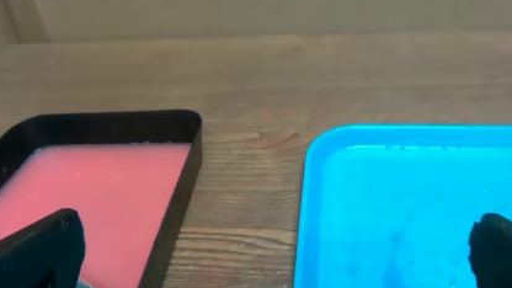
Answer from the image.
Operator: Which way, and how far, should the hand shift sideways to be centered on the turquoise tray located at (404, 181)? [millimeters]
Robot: 104 mm right
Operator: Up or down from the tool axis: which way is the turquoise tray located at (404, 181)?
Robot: down
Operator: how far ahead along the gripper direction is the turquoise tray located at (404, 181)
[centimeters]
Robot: 19.1 cm
